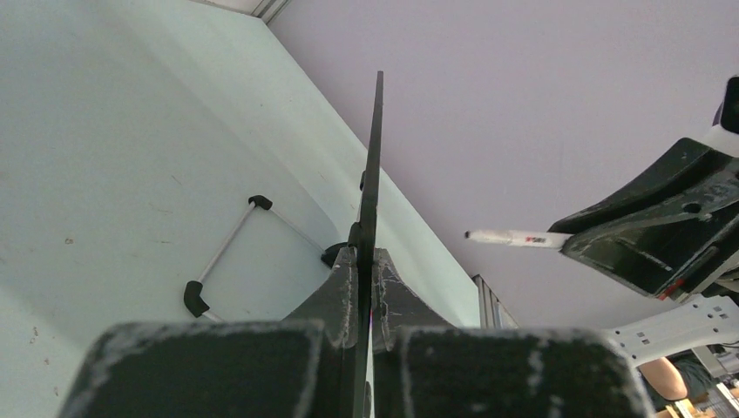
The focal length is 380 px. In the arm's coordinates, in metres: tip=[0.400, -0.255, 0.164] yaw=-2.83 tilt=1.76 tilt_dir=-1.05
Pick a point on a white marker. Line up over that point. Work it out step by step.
White marker: at (517, 239)
Spot straight below the gripper: (157, 408)
Offset right in the image: about 0.097 m
Offset up in the image: about 0.071 m
Image right, in the arm's axes = (cos(yaw), sin(yaw)) = (cos(-2.83), sin(-2.83)) = (-0.952, -0.307)
Image up, in the arm's axes = (-sin(yaw), cos(yaw)) = (0.307, -0.952)
Move = offset right * image right + offset up * image up = 0.097 * (-0.952, -0.307) + 0.071 * (0.307, -0.952) = (-0.071, -0.097) m
Goal = tip + move = (0.400, -0.255) + (-0.071, -0.097) = (0.329, -0.352) m
Distance to move = sqrt((-0.071)^2 + (-0.097)^2) = 0.120 m
Lined up before moving (within 0.02 m)? 0.120 >= 0.02, so no
